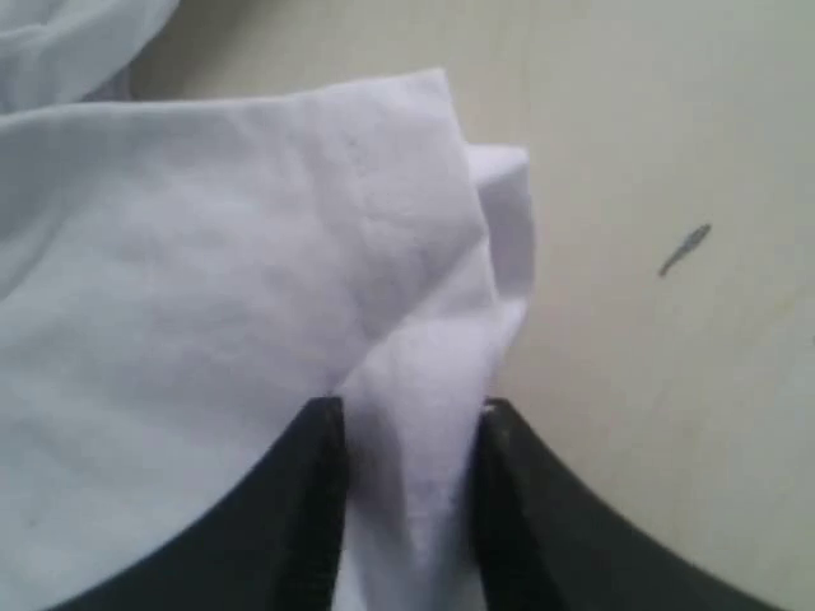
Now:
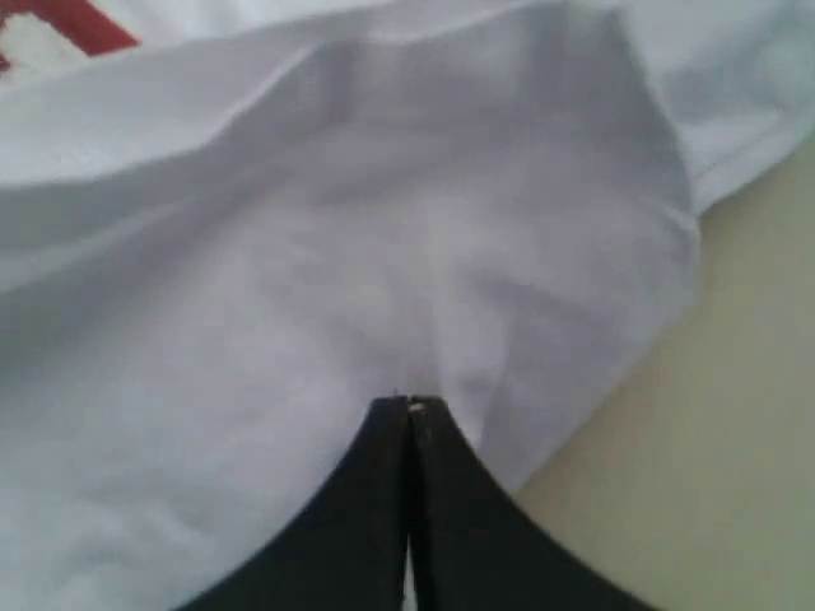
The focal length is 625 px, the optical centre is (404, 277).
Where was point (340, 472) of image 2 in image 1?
on the gripper
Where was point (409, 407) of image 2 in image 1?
on the gripper
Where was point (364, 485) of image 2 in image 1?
on the gripper
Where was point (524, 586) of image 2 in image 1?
on the gripper
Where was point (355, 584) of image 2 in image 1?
on the gripper
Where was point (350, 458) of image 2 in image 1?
on the gripper
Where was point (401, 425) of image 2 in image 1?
on the gripper
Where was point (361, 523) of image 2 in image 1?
on the gripper
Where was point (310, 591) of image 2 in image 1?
on the gripper
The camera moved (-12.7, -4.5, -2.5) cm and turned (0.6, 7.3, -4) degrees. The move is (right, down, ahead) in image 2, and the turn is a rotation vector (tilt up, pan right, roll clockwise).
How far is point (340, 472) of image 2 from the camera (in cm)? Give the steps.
Match in image 1: it moves with the camera, so can't triangulate
Depth ≈ 8.8 cm
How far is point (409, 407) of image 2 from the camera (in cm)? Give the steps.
Match in image 1: it moves with the camera, so can't triangulate
Depth ≈ 11.0 cm
